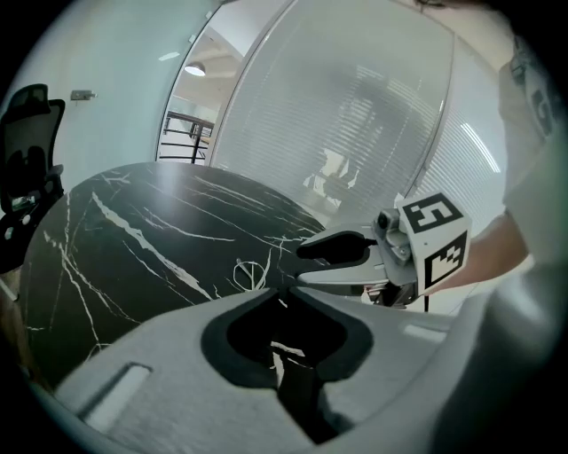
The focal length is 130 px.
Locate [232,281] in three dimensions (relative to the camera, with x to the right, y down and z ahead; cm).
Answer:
(-7.7, 8.4, 18.2)

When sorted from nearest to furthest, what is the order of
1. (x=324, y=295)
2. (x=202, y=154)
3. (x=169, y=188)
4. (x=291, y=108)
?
(x=324, y=295) < (x=169, y=188) < (x=291, y=108) < (x=202, y=154)

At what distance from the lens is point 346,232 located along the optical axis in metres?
0.178

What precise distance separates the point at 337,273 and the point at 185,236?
243 millimetres

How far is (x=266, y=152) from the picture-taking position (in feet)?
2.195

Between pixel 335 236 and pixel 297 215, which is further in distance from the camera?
pixel 297 215

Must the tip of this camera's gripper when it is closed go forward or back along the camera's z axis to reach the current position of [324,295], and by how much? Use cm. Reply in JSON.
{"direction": "back", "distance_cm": 2.3}

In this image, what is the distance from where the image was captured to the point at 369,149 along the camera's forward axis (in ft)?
1.711

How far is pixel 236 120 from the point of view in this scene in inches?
25.50

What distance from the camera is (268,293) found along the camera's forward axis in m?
0.094

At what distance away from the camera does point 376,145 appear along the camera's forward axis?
19.89 inches

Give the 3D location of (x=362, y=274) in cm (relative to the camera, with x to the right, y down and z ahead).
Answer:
(7.9, 5.0, 11.9)

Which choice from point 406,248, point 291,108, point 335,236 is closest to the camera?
point 406,248

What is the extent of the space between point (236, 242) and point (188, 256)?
0.306 feet

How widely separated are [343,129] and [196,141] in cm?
203.5

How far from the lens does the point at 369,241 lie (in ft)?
0.512

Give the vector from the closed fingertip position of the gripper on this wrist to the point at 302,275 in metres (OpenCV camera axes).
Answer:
(0.011, 0.001, 0.027)

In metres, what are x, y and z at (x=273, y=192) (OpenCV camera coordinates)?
(-0.051, -0.154, 0.630)

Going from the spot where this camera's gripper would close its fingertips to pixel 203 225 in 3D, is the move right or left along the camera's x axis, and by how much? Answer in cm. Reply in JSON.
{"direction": "left", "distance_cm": 17.1}

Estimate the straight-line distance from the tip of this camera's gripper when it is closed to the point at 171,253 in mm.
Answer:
187

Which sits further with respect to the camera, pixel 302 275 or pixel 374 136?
pixel 374 136

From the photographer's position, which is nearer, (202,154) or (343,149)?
(343,149)

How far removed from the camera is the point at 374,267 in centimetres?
12.0

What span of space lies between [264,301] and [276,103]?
33.24 inches

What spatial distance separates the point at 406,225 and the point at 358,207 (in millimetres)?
574

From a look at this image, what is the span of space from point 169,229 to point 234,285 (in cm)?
15.7

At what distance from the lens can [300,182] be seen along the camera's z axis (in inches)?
26.43
